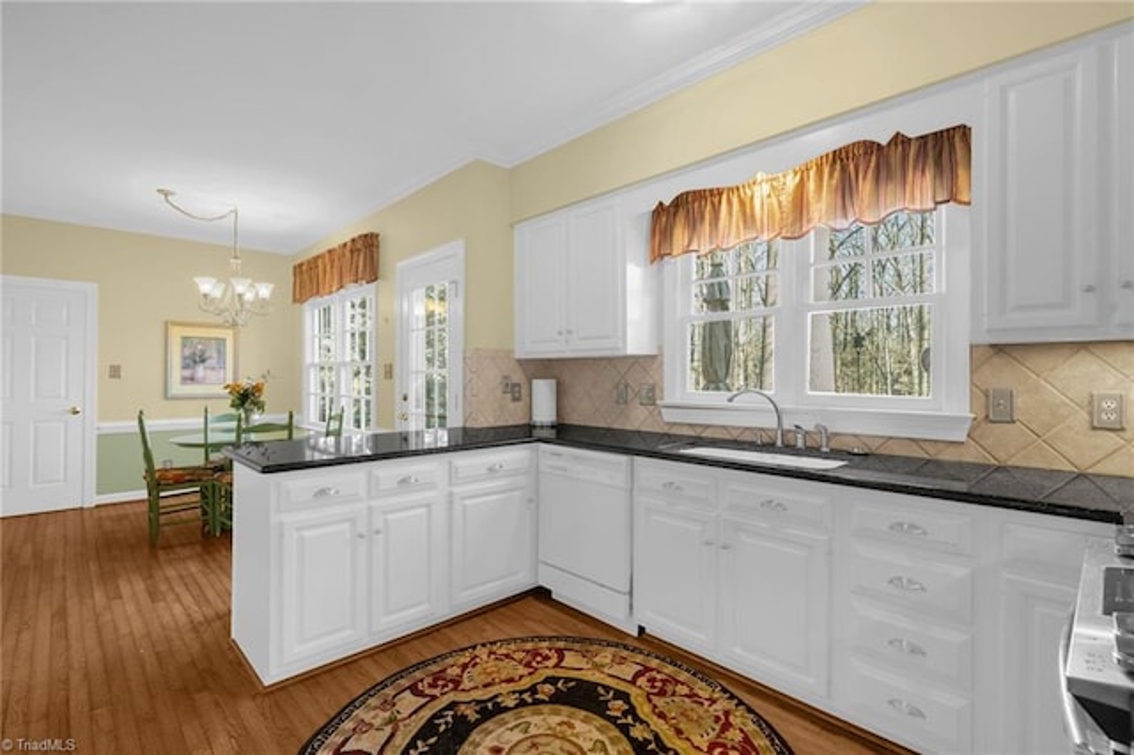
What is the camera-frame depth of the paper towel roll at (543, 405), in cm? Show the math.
Edge pixels: (543, 378), (543, 426)
True size across the line of sight: about 33.6 cm
Size in pixels = 426 - 378 = 48 px
Focal length: about 550 px
Distance = focal length * true size / size in pixels = 550 * 33.6 / 48 = 385.0 cm
